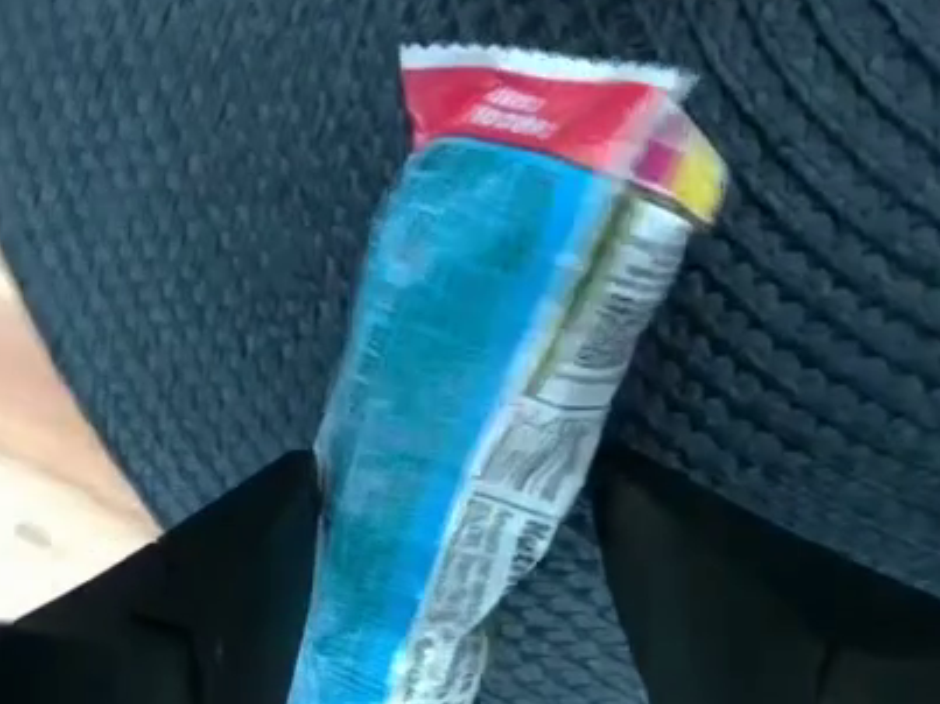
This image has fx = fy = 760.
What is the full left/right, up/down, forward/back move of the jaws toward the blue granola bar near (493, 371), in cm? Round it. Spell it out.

right by zero centimetres, up by two centimetres and back by one centimetre

